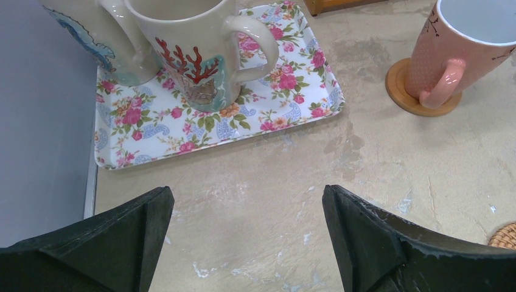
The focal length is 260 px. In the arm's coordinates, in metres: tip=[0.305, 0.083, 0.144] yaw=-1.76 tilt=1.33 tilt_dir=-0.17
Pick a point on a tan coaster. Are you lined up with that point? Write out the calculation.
Tan coaster: at (409, 103)
Where the gripper would land if lowered vertically: (262, 235)
Error right in the image: about 0.177 m
Error up in the image: about 0.149 m
Image right, in the arm's axes = (cos(yaw), sin(yaw)) = (cos(-1.76), sin(-1.76)) = (-0.188, -0.982)
Image up, in the arm's axes = (-sin(yaw), cos(yaw)) = (0.982, -0.188)
Move = error right * image right + error up * image up = 0.177 * (-0.188, -0.982) + 0.149 * (0.982, -0.188) = (0.113, -0.202) m
Goal = tip + move = (0.305, 0.083) + (0.113, -0.202) = (0.418, -0.119) m
Length of the move = sqrt(0.113^2 + (-0.202)^2) = 0.231 m
Lined up (within 0.02 m)? 0.231 >= 0.02, so no
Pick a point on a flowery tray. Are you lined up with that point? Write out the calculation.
Flowery tray: at (151, 129)
Where the gripper would land if lowered vertically: (262, 235)
Error right in the image: about -0.135 m
Error up in the image: about 0.123 m
Image right, in the arm's axes = (cos(yaw), sin(yaw)) = (cos(-1.76), sin(-1.76)) = (-0.188, -0.982)
Image up, in the arm's axes = (-sin(yaw), cos(yaw)) = (0.982, -0.188)
Move = error right * image right + error up * image up = -0.135 * (-0.188, -0.982) + 0.123 * (0.982, -0.188) = (0.146, 0.109) m
Goal = tip + move = (0.305, 0.083) + (0.146, 0.109) = (0.451, 0.192) m
Length of the move = sqrt(0.146^2 + 0.109^2) = 0.182 m
Lined up (within 0.02 m)? 0.182 >= 0.02, so no
